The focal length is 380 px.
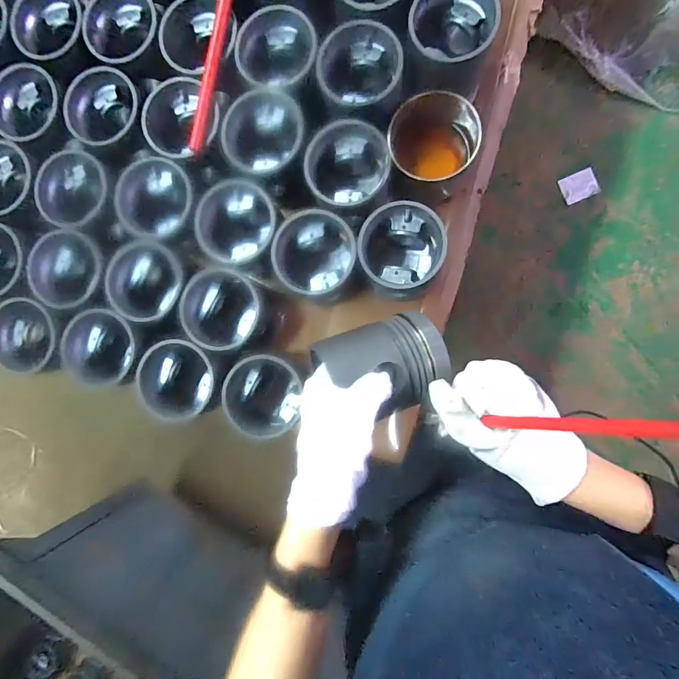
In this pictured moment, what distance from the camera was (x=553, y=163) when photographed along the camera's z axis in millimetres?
1222

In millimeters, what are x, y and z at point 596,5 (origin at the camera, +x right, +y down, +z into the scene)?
(855, -1107, 1254)

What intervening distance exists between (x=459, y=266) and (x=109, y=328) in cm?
45.2

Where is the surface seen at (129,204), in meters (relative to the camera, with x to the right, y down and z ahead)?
(-0.249, -0.159, 0.453)

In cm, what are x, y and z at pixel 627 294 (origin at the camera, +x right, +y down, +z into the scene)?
(99.5, -15.4, 128.9)

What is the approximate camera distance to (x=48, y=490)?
1.71 m

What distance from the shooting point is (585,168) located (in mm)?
1279

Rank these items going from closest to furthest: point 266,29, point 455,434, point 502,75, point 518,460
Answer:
point 455,434 < point 518,460 < point 266,29 < point 502,75

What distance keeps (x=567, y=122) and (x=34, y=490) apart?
250.7cm

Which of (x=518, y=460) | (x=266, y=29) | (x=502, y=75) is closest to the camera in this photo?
(x=518, y=460)

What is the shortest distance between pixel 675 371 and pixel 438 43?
4.353 ft

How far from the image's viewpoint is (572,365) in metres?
1.27

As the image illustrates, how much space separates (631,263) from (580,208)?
0.26m

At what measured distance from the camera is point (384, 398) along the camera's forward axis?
301mm

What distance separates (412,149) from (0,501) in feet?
6.79

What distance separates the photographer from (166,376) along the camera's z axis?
1.479 feet

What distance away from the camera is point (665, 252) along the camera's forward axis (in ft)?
4.10

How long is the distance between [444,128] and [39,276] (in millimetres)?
530

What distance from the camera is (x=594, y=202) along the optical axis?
130.8 cm

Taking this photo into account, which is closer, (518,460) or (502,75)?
(518,460)

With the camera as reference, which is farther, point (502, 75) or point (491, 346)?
point (491, 346)

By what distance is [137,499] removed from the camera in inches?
43.98

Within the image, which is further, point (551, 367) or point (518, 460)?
point (551, 367)
